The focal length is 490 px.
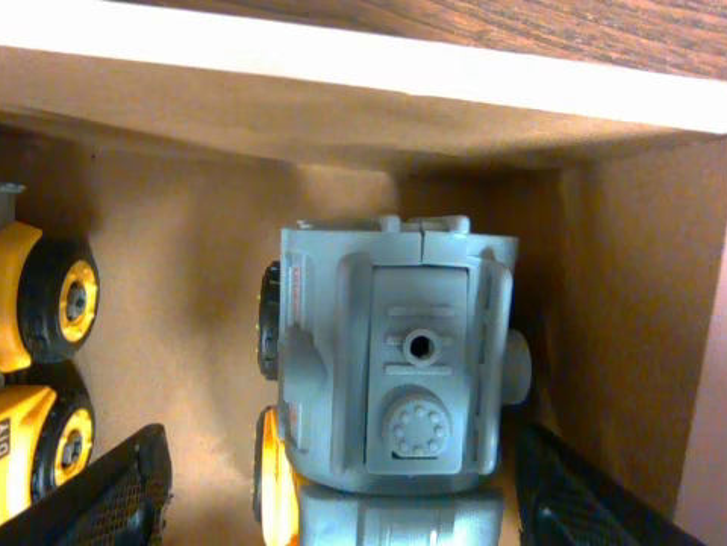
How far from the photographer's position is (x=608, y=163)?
9.7 centimetres

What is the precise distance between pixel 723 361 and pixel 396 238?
5.0 cm

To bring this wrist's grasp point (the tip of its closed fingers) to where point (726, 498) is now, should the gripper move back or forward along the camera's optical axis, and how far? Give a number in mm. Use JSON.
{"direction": "back", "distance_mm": 21}

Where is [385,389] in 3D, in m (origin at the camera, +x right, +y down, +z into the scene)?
(0.004, 0.020, 0.086)

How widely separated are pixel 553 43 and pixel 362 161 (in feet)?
0.26

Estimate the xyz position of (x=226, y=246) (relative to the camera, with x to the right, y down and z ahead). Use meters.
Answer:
(-0.042, -0.008, 0.149)

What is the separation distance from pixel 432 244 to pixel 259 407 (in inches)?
3.85

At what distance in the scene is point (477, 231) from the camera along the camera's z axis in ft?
0.51

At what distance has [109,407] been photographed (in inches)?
5.87

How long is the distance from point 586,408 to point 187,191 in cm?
12.0

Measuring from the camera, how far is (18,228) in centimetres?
11.0

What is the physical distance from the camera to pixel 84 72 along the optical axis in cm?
6.2

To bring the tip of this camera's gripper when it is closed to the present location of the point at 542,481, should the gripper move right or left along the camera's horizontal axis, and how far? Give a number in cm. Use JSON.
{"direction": "right", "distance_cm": 3.7}

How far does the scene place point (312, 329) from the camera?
0.290 ft

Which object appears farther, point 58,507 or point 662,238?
point 662,238

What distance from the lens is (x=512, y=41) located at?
6.14 inches

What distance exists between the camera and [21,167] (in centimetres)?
13.7

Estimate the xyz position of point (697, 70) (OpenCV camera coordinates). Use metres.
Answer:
(0.107, -0.065, 0.165)

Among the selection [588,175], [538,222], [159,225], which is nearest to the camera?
[588,175]

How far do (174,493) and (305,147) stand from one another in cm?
11.9

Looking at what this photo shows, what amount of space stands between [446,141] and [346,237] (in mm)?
26

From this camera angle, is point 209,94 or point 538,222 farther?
point 538,222

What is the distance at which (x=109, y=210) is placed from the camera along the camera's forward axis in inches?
5.62

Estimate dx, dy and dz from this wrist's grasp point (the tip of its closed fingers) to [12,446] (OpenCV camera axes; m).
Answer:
(-0.074, 0.005, 0.012)

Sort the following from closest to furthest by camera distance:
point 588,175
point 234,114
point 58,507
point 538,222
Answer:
1. point 58,507
2. point 234,114
3. point 588,175
4. point 538,222

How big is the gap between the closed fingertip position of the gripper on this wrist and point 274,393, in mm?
66
